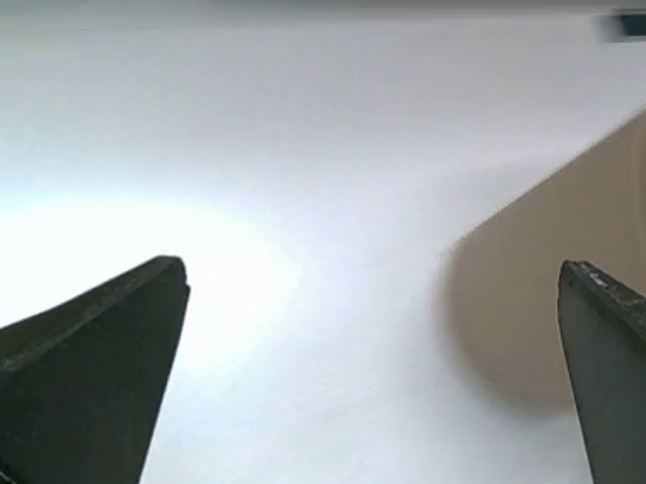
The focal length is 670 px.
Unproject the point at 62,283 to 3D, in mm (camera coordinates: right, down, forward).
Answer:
(-161, 25, 437)

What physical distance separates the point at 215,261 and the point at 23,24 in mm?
208

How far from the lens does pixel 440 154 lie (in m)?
0.548

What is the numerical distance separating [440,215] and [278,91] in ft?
0.527

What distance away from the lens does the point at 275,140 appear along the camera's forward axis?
50.5 centimetres

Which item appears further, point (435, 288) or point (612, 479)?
point (435, 288)

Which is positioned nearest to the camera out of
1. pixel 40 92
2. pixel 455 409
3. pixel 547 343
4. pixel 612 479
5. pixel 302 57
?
pixel 612 479

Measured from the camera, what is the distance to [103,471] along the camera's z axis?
117 mm

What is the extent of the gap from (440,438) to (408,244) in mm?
145

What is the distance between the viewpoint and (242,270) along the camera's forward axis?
47.4 cm

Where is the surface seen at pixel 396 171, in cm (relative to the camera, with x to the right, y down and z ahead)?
(5.9, -5.6, 53.0)

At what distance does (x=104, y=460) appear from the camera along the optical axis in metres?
0.117

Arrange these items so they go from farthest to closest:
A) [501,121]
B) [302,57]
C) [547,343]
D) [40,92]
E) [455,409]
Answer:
[501,121] > [302,57] > [455,409] > [40,92] > [547,343]

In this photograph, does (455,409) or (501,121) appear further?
(501,121)

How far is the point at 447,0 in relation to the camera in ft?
1.939

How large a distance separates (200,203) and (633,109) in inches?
17.20

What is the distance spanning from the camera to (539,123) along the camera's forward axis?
1.935 ft

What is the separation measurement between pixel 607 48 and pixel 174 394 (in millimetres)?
521

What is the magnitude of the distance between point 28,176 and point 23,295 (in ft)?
0.252

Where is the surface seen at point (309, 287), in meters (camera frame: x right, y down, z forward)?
(-0.009, 0.032, 0.485)

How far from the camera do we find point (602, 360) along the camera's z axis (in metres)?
0.114

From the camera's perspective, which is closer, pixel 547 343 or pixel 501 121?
pixel 547 343

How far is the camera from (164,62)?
0.493 metres
